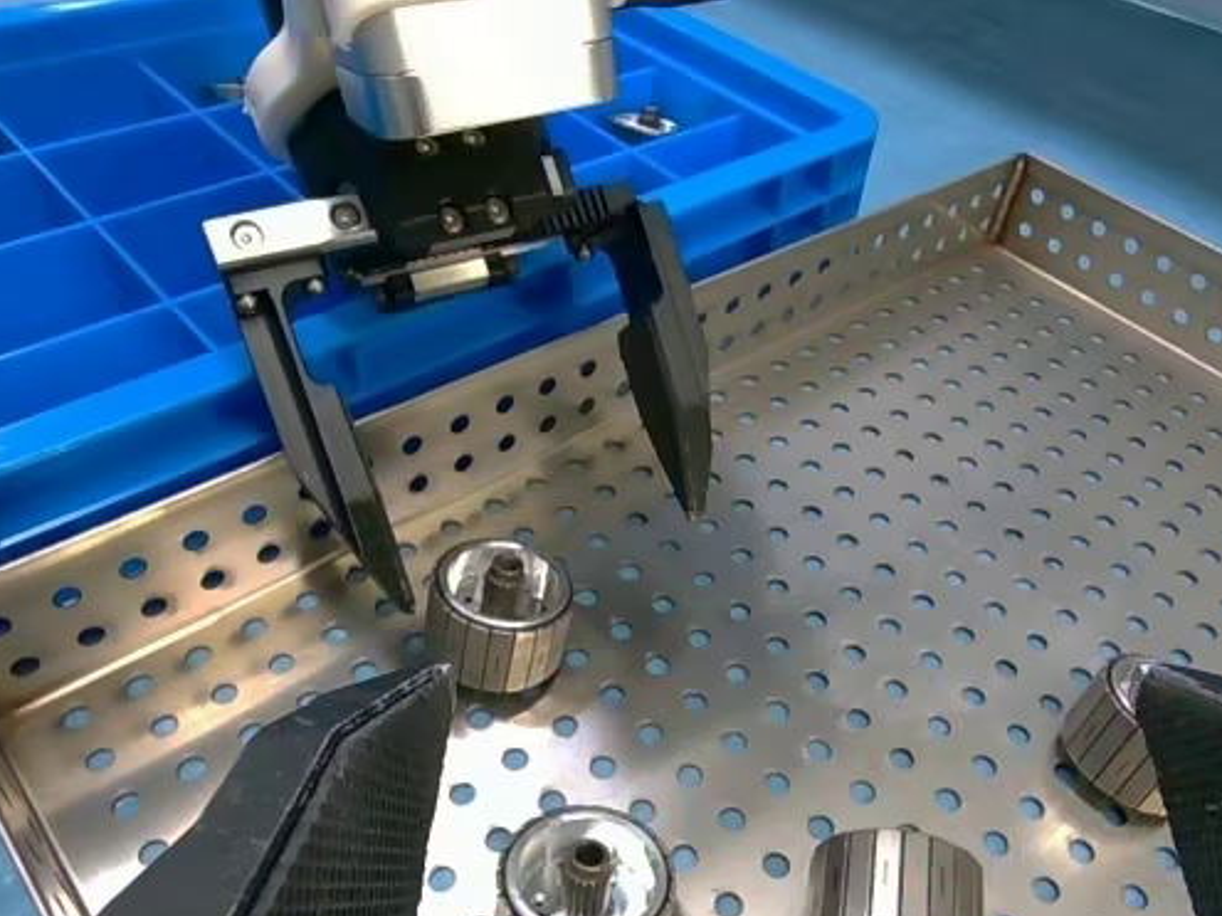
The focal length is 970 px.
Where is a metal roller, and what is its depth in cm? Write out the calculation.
Pixel: (892, 892)
Edges: (808, 914), (981, 914)
Size in the image = 981 - 808 = 173 px
True size ~ 3.3 cm
Distance = focal length * true size / size in the image = 970 * 3.3 / 173 = 18.5 cm
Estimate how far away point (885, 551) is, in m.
0.290
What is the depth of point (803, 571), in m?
0.282
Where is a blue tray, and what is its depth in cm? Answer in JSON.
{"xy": [45, 378], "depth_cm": 25.9}
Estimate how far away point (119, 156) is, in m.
0.335
